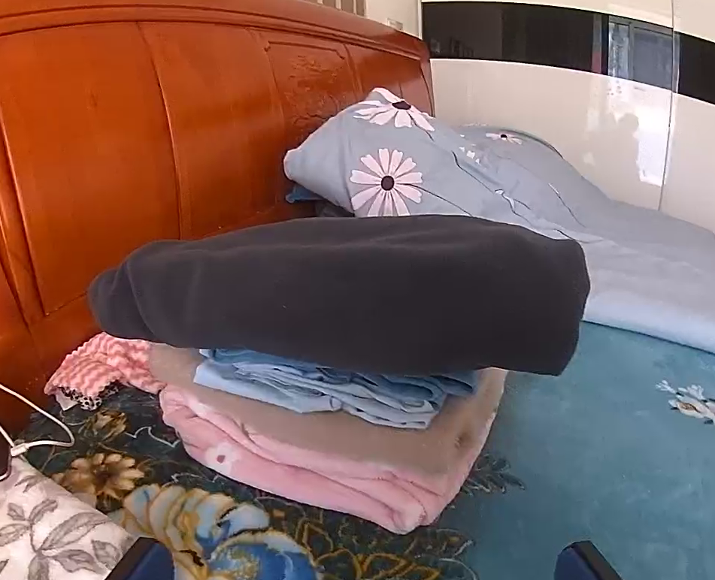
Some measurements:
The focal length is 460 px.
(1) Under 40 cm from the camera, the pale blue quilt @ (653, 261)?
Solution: No
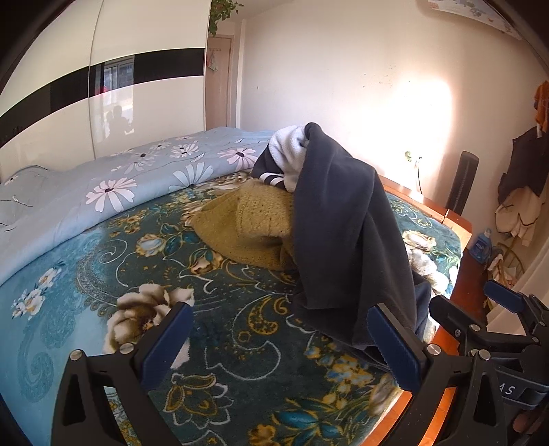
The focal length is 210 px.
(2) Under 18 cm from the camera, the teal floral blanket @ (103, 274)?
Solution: No
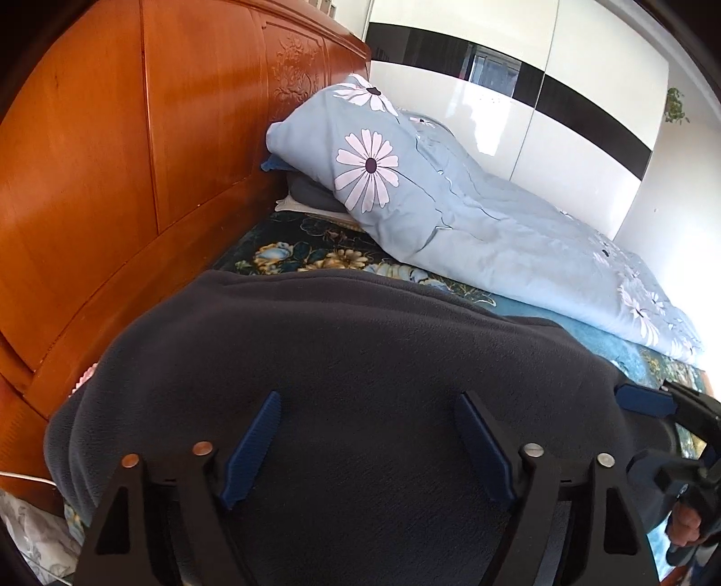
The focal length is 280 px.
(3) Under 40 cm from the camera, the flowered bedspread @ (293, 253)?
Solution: No
